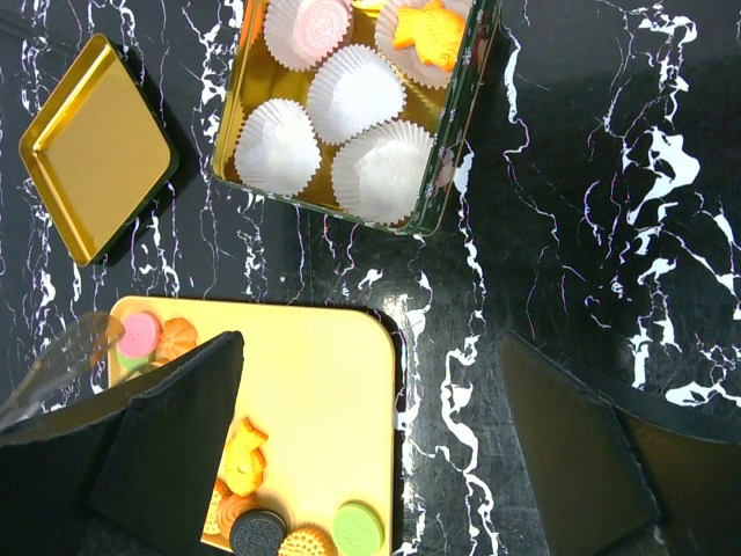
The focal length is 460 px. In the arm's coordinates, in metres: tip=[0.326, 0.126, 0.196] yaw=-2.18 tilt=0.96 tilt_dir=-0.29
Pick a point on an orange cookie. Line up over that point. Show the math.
Orange cookie: pixel (233, 506)
Going straight down, the gripper lands at: (482, 313)
Offset right in the image ~ -0.212 m
Offset up in the image ~ -0.166 m
Image right, in the arm's axes = (cos(yaw), sin(yaw)) = (cos(-2.18), sin(-2.18)) = (-0.572, -0.820)
Image up, in the arm's axes = (-sin(yaw), cos(yaw)) = (0.820, -0.572)
Move = offset right * image right + offset up * image up = -0.212 * (-0.572, -0.820) + (-0.166) * (0.820, -0.572) = (-0.015, 0.269) m
Target = tip + move = (0.326, 0.126) + (-0.015, 0.269) = (0.311, 0.395) m
Distance to move = sqrt((-0.015)**2 + 0.269**2) = 0.269 m
Lined up to begin with (within 0.02 m)? 0.269 >= 0.02, so no
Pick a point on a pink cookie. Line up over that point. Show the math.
Pink cookie: pixel (140, 341)
Going straight down, the gripper lands at: (482, 313)
Offset right in the image ~ -0.320 m
Offset up in the image ~ -0.028 m
Image right, in the arm's axes = (cos(yaw), sin(yaw)) = (cos(-2.18), sin(-2.18)) = (-0.572, -0.820)
Image up, in the arm's axes = (-sin(yaw), cos(yaw)) = (0.820, -0.572)
Move = offset right * image right + offset up * image up = -0.320 * (-0.572, -0.820) + (-0.028) * (0.820, -0.572) = (0.160, 0.278) m
Target = tip + move = (0.326, 0.126) + (0.160, 0.278) = (0.486, 0.404) m
Distance to move = sqrt(0.160**2 + 0.278**2) = 0.321 m
Lined up to begin with (within 0.02 m)? 0.321 >= 0.02, so no
